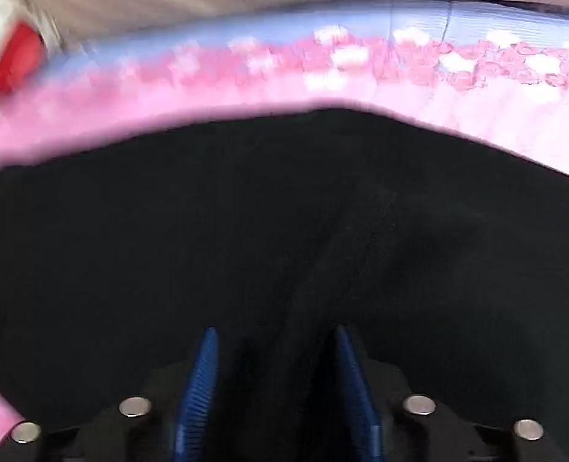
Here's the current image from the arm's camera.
Looking through the camera, the spot at (314, 217) is about 0.174m away.
Relative to the camera, the spot at (62, 193) sits at a depth of 0.244m.
Of the spot at (241, 211) and the spot at (134, 37), the camera is farther from the spot at (134, 37).
Along the camera's viewing axis, the spot at (557, 265) is 0.132m out.
In this image, the depth of the spot at (345, 352) is roughly 0.098m.
Measured from the camera, the spot at (532, 37) is 0.287m away.
As the crow flies, the spot at (345, 352) to the spot at (241, 211) is 0.108m.
Between the spot at (62, 193) and the spot at (134, 37), the distance is 0.416m.
